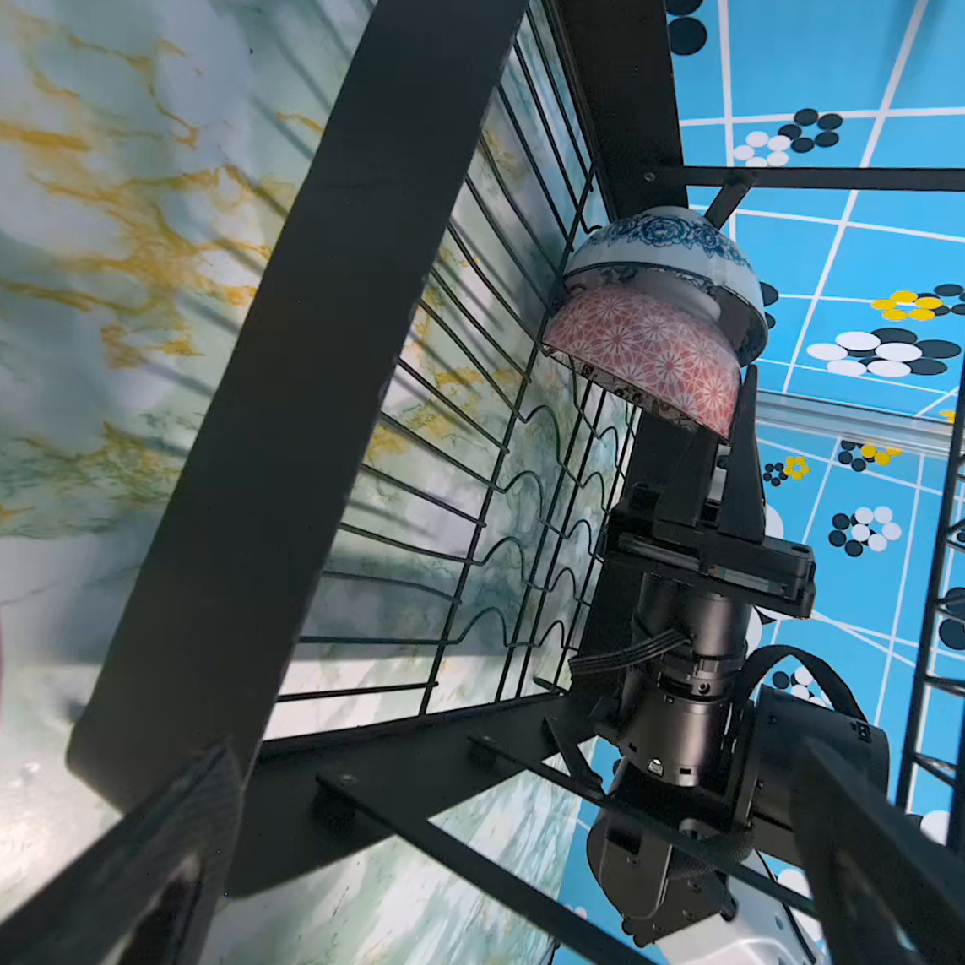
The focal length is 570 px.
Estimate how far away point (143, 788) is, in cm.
11.9
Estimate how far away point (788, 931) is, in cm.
30.7
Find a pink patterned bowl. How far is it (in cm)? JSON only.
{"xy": [648, 349], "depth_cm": 26.5}
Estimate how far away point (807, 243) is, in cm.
47.8
